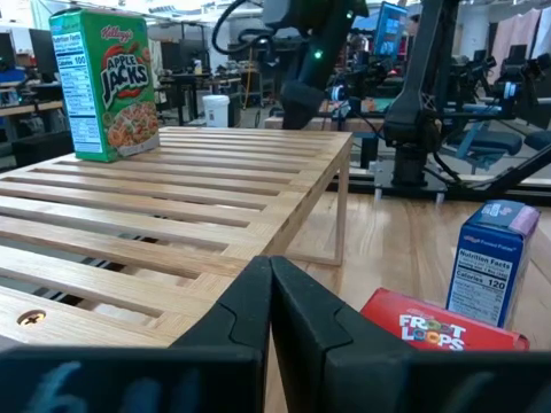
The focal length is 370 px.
If the photo were flipped horizontally, which side would the green cereal box at (100, 39) be on, right or left? Return JSON.
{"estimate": "right"}
If the image were rotated 180 degrees, which side would the green cereal box at (100, 39) be on, right or left? Return JSON.
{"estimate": "right"}
Which side of the image, right or left, is farther from the red box at (434, 328)? Return JSON.
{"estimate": "left"}
